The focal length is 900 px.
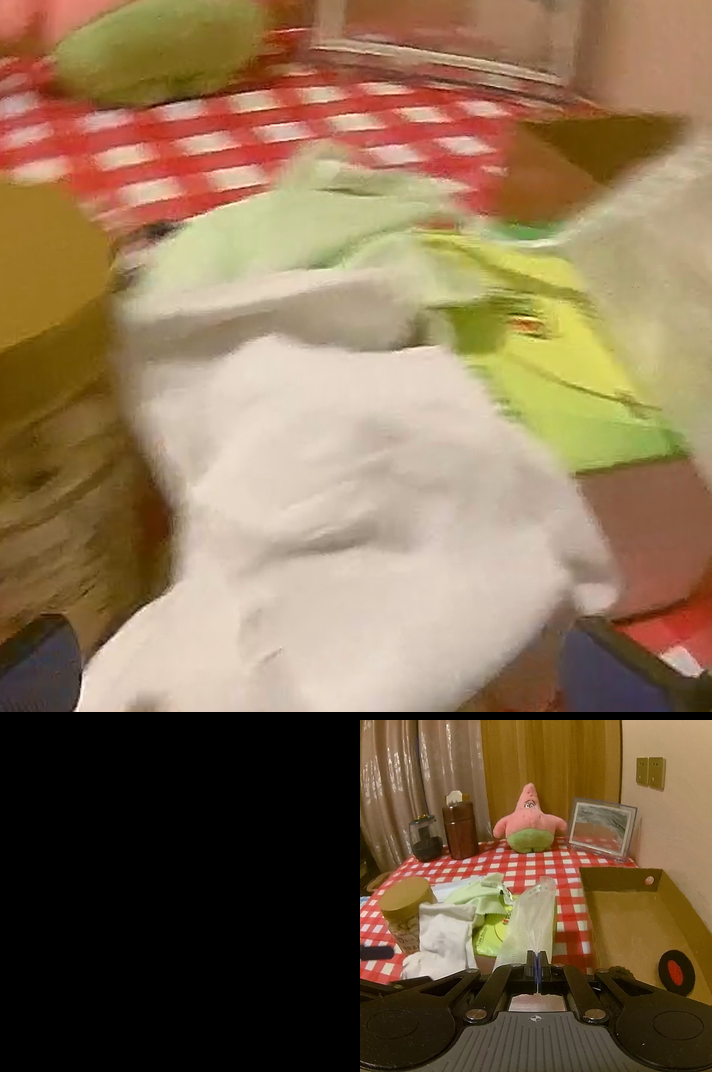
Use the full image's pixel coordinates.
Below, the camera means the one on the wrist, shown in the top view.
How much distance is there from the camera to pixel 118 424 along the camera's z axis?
0.654ft

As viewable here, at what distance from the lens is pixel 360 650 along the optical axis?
0.178 m

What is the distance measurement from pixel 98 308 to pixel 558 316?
0.145 metres

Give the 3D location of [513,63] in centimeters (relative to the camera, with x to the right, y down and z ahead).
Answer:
(12.2, -22.6, 65.3)

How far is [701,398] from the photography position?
224 millimetres

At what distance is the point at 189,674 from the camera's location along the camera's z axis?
0.173m

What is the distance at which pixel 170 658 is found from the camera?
176 millimetres

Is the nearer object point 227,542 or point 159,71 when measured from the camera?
point 227,542

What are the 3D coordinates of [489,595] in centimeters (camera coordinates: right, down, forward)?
(3.0, 5.2, 19.0)

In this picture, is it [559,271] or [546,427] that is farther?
[559,271]

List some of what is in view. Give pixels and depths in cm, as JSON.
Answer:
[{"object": "crumpled white cloth", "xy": [348, 517], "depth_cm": 18.5}]

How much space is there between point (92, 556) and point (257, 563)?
0.049 metres

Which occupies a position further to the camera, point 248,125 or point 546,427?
point 248,125

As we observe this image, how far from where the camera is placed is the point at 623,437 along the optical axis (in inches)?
8.97

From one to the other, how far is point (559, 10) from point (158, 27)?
297 mm

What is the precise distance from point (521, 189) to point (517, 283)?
0.634 ft

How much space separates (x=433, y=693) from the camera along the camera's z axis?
17.6cm

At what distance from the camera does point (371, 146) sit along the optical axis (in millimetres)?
574
